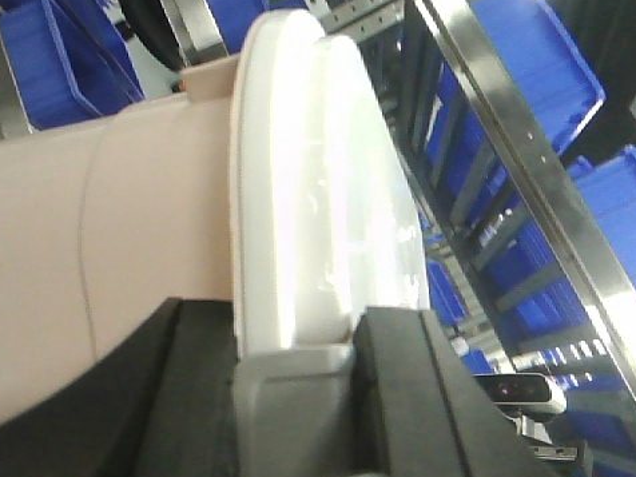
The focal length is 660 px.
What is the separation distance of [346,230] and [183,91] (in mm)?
73

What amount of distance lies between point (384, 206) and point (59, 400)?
97 mm

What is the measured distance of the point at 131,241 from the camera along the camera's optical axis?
126 mm

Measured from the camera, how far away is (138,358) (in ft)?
0.292

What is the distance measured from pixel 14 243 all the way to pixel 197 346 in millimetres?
66

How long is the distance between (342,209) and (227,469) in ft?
0.163

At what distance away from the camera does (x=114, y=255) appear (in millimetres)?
126

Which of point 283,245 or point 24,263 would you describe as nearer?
point 283,245

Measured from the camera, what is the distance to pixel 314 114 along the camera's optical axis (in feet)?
0.391

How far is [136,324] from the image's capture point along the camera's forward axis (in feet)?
0.396

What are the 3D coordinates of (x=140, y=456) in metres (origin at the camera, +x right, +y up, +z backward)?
(-0.020, -0.024, -0.074)

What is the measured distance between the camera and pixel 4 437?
7.1 cm

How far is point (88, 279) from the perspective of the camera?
12.7 cm

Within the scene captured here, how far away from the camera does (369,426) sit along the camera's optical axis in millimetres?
88

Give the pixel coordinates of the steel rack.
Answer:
(540, 175)

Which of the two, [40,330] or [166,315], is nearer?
[166,315]

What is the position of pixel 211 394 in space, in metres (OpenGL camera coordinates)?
(-0.014, -0.020, -0.085)
